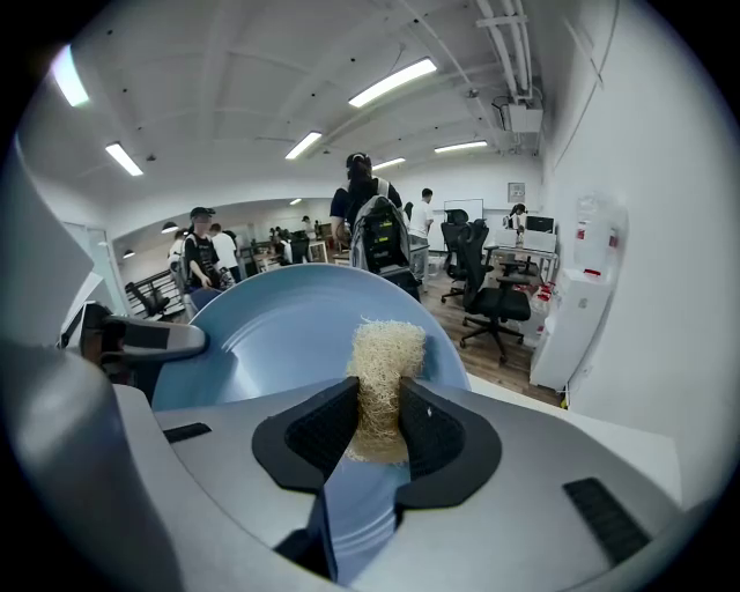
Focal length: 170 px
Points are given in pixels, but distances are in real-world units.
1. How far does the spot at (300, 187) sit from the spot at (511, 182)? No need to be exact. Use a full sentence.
The spot at (511, 182) and the spot at (300, 187) sit about 232 in from each other.
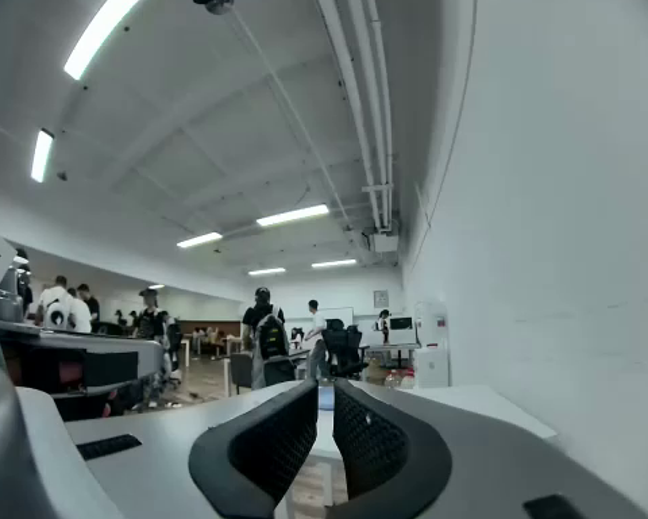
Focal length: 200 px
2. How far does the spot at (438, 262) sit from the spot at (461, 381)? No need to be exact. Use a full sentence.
The spot at (461, 381) and the spot at (438, 262) sit about 45 in from each other.
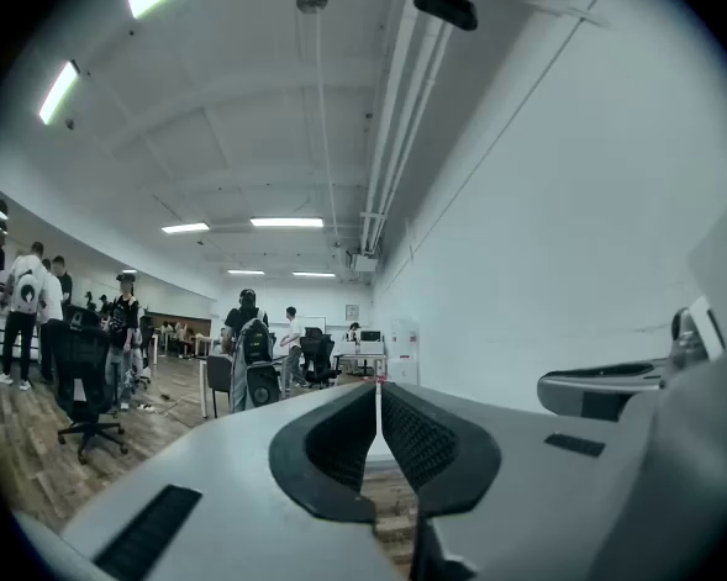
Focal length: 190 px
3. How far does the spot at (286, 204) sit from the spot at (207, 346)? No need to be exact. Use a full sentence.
The spot at (207, 346) and the spot at (286, 204) sit about 237 in from each other.
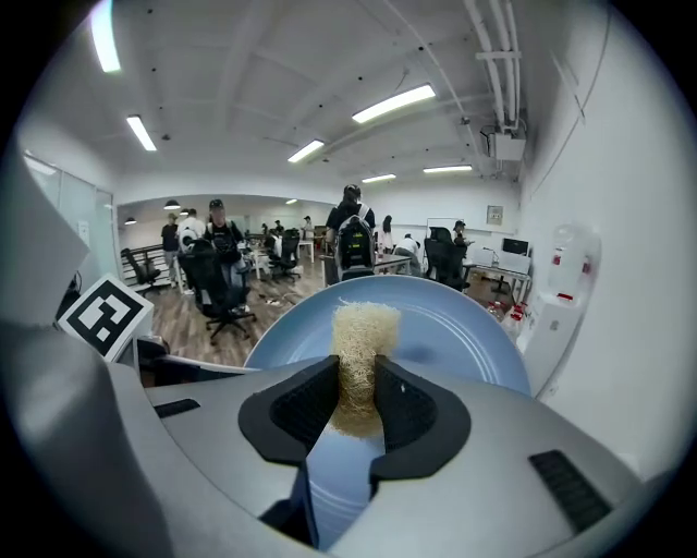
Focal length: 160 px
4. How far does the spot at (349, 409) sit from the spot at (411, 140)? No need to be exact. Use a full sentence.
The spot at (411, 140) and the spot at (349, 409) sit about 190 in from each other.
